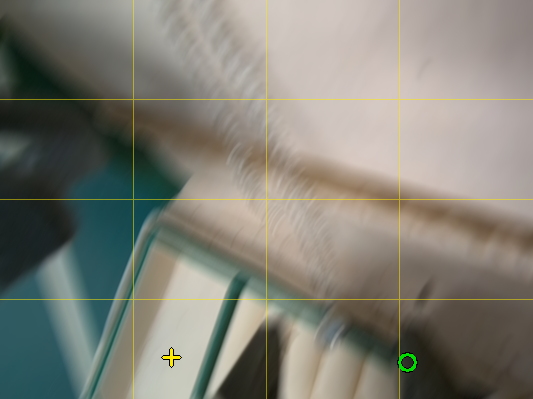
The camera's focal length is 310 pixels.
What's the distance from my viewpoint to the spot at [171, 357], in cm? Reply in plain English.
18.1 cm from the camera.
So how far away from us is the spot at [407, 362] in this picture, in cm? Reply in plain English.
Close to 7.6 cm.
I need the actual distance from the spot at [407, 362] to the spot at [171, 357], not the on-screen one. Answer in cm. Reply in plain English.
~13.6 cm
